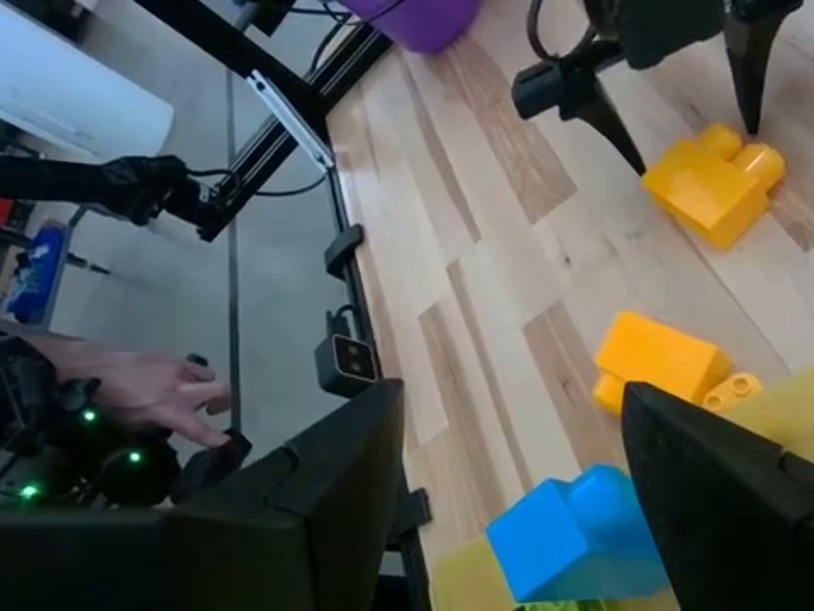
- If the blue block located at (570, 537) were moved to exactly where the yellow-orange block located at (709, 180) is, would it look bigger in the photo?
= no
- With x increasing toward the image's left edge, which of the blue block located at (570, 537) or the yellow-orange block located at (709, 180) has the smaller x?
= the yellow-orange block
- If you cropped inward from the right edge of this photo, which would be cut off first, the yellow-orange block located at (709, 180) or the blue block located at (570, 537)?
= the yellow-orange block
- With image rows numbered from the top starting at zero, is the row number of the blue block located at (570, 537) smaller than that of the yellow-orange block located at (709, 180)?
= no
